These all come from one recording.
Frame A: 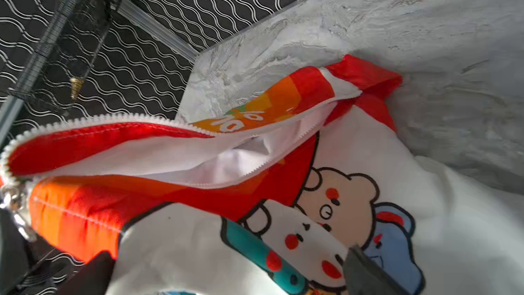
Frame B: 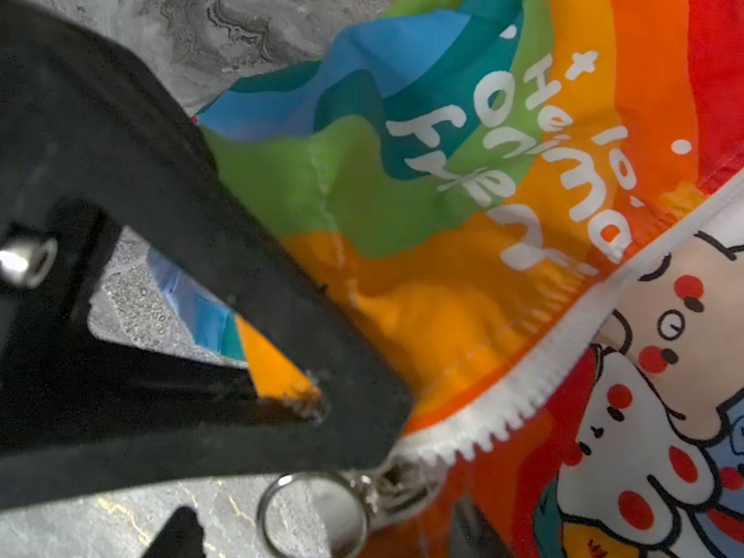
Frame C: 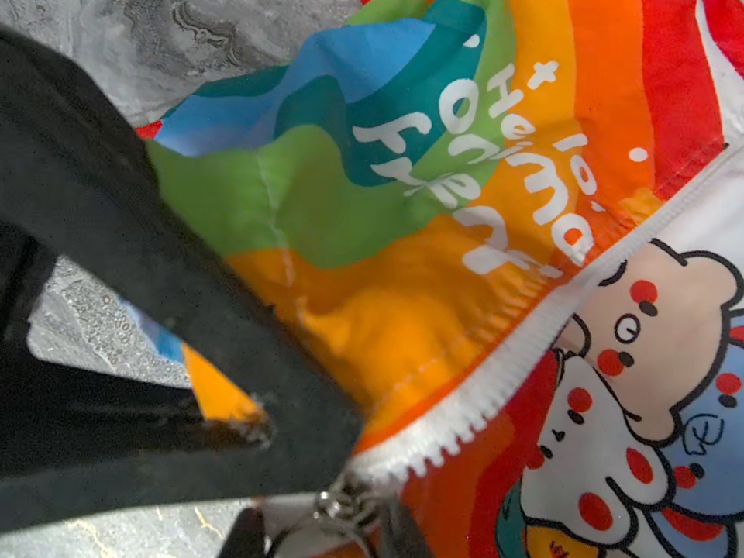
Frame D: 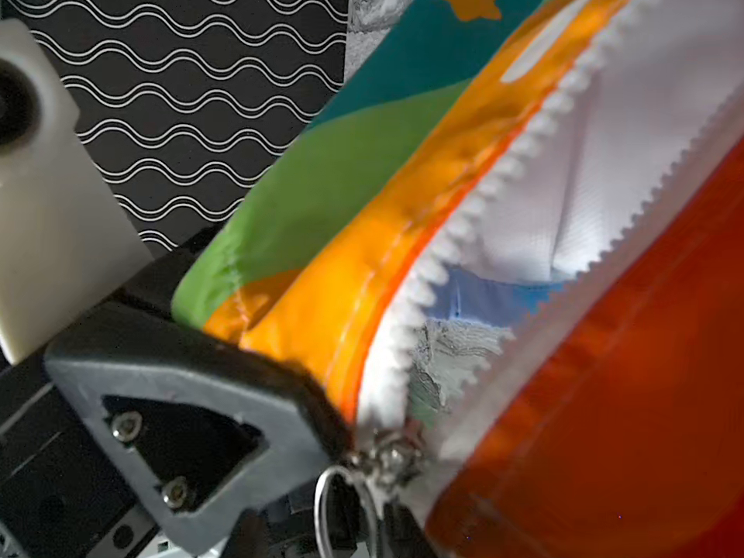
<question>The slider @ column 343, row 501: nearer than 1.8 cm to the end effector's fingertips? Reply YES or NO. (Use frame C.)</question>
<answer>YES</answer>
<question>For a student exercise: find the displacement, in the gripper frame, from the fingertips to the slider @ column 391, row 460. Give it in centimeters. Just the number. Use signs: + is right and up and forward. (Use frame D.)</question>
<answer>1.2, 2.1, -0.2</answer>
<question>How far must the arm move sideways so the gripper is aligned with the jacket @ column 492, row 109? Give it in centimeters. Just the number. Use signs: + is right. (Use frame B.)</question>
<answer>7.6</answer>
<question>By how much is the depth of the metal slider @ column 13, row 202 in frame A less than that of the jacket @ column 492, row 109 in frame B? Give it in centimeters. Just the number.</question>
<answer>10.2</answer>
